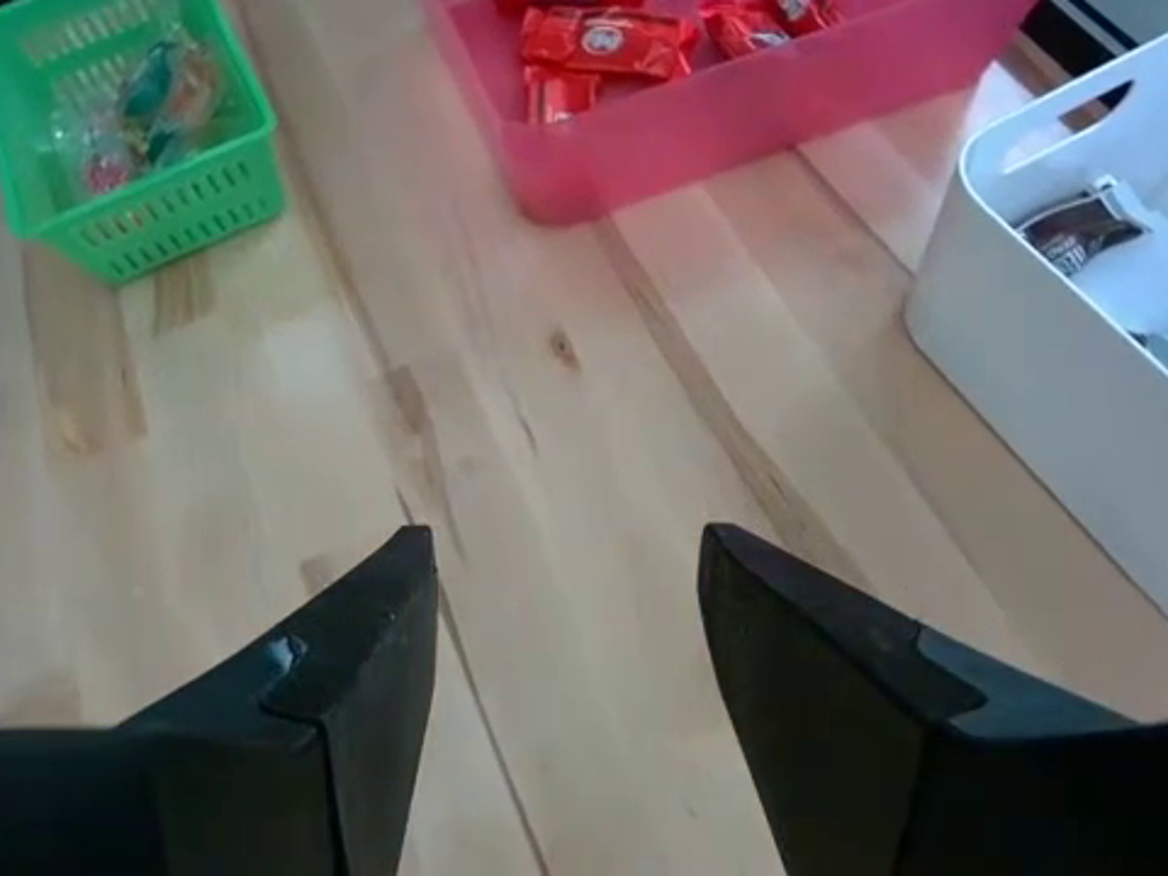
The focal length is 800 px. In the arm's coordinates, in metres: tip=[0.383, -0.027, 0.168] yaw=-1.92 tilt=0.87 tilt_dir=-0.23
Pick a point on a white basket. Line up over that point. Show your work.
White basket: at (1154, 473)
Going straight down, the gripper lands at: (618, 740)
Gap right in the image ~ 0.162 m
Gap up in the image ~ 0.064 m
Image right, in the arm's axes = (cos(yaw), sin(yaw)) = (cos(-1.92), sin(-1.92)) = (-0.342, -0.940)
Image up, in the arm's axes = (-sin(yaw), cos(yaw)) = (0.940, -0.342)
Move = gap right * image right + gap up * image up = 0.162 * (-0.342, -0.940) + 0.064 * (0.940, -0.342) = (0.005, -0.174) m
New position = tip + move = (0.383, -0.027) + (0.005, -0.174) = (0.388, -0.201) m
Distance to move = sqrt(0.005**2 + (-0.174)**2) = 0.174 m
Already lined up (within 0.02 m)? 0.174 >= 0.02, so no
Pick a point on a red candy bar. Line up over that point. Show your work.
Red candy bar: at (563, 93)
Going straight down, the gripper lands at: (618, 740)
Gap right in the image ~ -0.008 m
Gap up in the image ~ 0.282 m
Image right, in the arm's axes = (cos(yaw), sin(yaw)) = (cos(-1.92), sin(-1.92)) = (-0.342, -0.940)
Image up, in the arm's axes = (-sin(yaw), cos(yaw)) = (0.940, -0.342)
Move = gap right * image right + gap up * image up = -0.008 * (-0.342, -0.940) + 0.282 * (0.940, -0.342) = (0.268, -0.089) m
New position = tip + move = (0.383, -0.027) + (0.268, -0.089) = (0.651, -0.116) m
Distance to move = sqrt(0.268**2 + (-0.089)**2) = 0.282 m
Already lined up (within 0.02 m)? 0.282 >= 0.02, so no
